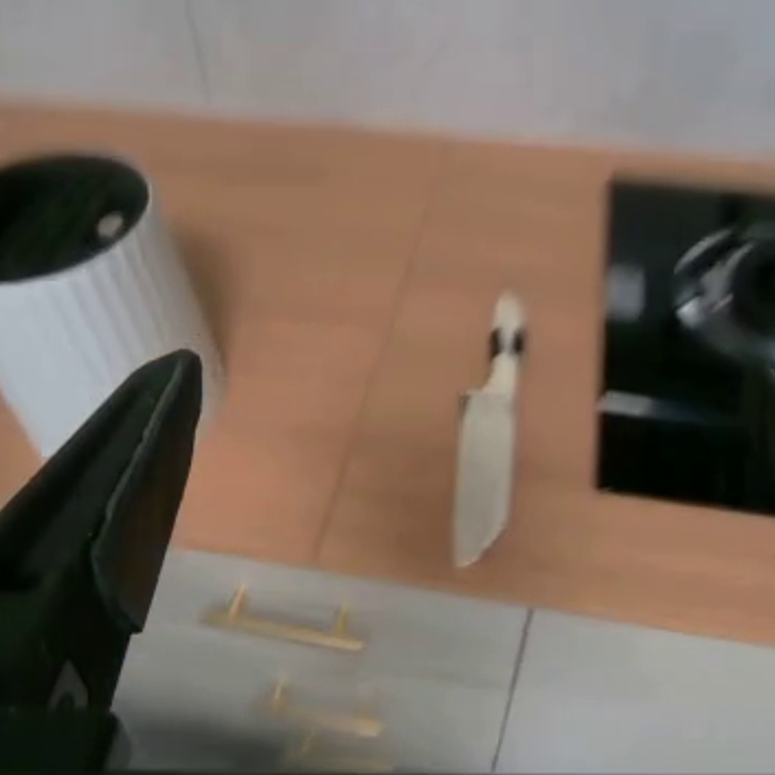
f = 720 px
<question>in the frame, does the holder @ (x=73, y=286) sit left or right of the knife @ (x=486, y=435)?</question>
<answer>Left</answer>
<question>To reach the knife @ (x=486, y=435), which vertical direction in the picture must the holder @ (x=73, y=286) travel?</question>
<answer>Down</answer>
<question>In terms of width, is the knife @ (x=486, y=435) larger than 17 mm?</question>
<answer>Yes</answer>
